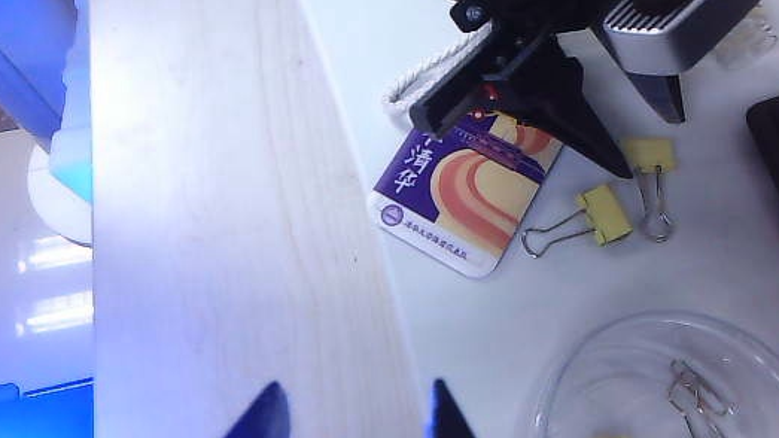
Operator: Check the length of the yellow clip at 599,203. Answer in cm.
Robot: 2.5 centimeters
Operator: Can you estimate how wide the yellow clip at 599,203 actually is (cm)?
Robot: 1.7 centimeters
